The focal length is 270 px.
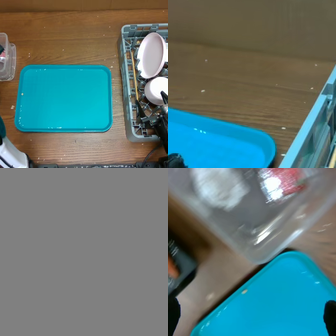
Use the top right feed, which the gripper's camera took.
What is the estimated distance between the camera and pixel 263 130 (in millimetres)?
422

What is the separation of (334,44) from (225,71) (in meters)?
0.259

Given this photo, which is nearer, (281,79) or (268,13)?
(281,79)

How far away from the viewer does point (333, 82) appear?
0.320m

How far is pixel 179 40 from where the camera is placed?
0.858 m

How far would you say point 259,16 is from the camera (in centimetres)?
67.6

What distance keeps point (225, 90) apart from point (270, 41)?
8.34 inches

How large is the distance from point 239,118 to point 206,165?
0.369 ft

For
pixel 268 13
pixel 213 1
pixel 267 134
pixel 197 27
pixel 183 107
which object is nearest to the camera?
pixel 267 134

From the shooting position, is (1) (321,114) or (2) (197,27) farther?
(2) (197,27)

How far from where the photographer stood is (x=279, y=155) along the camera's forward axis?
14.45 inches

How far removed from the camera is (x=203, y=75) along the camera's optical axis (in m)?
0.625

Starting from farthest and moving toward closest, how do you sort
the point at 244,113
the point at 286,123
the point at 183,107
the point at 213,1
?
1. the point at 213,1
2. the point at 183,107
3. the point at 244,113
4. the point at 286,123

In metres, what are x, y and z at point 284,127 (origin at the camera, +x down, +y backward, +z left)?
(0.068, -0.421, -0.052)

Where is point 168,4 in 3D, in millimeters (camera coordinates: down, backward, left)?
(-227, -816, 230)

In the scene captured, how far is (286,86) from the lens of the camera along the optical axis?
536mm

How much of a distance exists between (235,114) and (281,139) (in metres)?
0.105

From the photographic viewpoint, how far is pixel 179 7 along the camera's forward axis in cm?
80.1

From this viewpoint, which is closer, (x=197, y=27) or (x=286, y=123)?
(x=286, y=123)

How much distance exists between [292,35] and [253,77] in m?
0.152

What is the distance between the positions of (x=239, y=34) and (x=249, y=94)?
257 millimetres

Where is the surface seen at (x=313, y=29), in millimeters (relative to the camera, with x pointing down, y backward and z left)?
(-130, -616, -145)

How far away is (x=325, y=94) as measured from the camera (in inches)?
12.41
